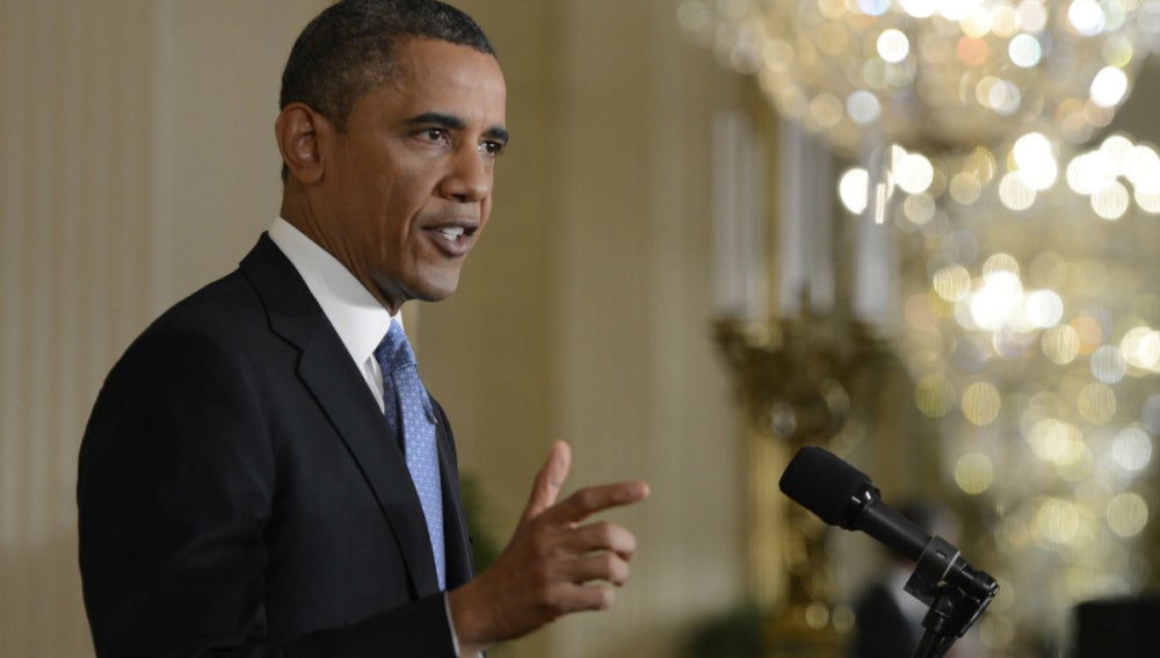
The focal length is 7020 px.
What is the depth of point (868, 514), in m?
5.10
